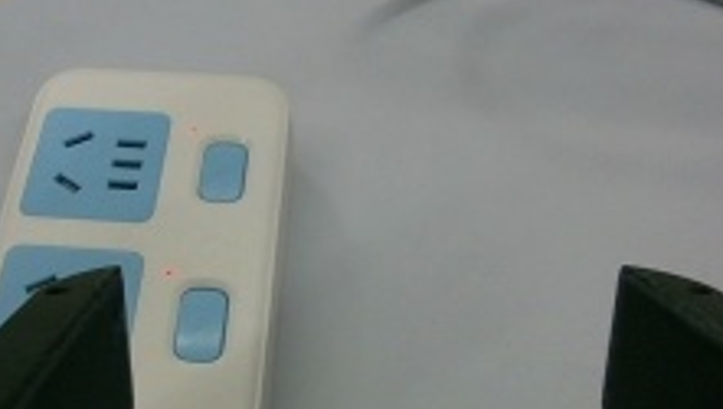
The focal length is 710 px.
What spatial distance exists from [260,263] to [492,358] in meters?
0.070

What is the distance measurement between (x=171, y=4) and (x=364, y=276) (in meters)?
0.126

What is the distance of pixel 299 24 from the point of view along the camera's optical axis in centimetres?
25.4

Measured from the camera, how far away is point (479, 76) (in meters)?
0.246

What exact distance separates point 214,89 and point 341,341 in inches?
3.10

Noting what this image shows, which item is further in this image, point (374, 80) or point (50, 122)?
point (374, 80)

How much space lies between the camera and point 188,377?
0.156 metres

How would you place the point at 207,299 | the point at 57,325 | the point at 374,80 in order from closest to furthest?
the point at 57,325 < the point at 207,299 < the point at 374,80

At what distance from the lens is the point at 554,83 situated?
247 millimetres

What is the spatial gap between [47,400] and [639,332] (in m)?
0.072

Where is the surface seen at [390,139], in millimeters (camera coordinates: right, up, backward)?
(9, 20, -231)

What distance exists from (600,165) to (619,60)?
0.046 metres

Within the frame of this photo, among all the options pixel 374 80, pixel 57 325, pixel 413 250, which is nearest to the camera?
pixel 57 325

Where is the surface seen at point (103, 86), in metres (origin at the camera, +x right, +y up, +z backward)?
(-0.072, 0.033, -0.197)

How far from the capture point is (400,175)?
0.224m

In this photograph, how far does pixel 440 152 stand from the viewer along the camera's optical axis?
0.753 feet

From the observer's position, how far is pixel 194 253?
172mm

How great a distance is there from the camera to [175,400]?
0.504 feet

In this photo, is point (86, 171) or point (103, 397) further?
point (86, 171)

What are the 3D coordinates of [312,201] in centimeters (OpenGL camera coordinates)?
(-1.5, 0.1, -21.7)

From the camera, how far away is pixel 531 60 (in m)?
0.252

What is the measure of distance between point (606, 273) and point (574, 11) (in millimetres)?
104

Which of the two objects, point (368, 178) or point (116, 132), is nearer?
point (116, 132)
